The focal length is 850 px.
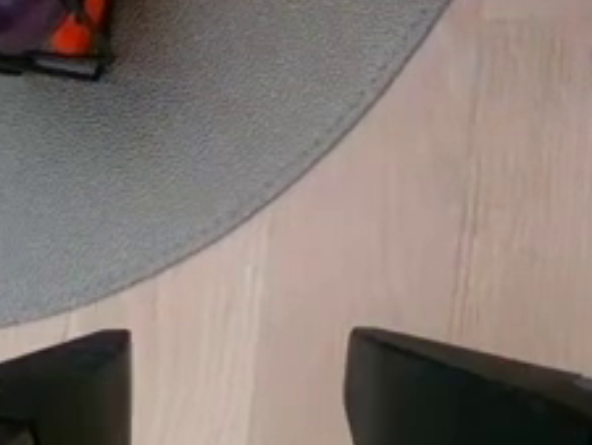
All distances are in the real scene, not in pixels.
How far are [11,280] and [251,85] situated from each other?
88mm

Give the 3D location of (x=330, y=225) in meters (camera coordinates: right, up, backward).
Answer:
(0.008, -0.001, -0.224)

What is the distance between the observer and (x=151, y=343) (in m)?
0.226

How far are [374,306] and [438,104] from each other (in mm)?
54

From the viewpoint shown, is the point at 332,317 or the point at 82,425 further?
the point at 332,317

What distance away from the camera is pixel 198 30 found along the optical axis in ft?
0.799

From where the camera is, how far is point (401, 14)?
0.233 meters

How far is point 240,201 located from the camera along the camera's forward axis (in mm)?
230

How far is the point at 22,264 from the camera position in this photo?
0.779 feet

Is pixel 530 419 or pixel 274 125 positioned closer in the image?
pixel 530 419

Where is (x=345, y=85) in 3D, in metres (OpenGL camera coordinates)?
(0.012, 0.036, -0.232)

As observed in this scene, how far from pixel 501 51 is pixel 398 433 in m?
0.153

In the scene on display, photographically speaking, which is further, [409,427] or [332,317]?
[332,317]

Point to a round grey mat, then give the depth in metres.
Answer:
(103, 148), 0.241 metres

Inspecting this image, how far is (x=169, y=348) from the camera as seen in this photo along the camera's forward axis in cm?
22.5

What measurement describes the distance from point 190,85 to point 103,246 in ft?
0.169

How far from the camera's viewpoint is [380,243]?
221mm

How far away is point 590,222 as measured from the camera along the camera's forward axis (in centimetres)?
21.3
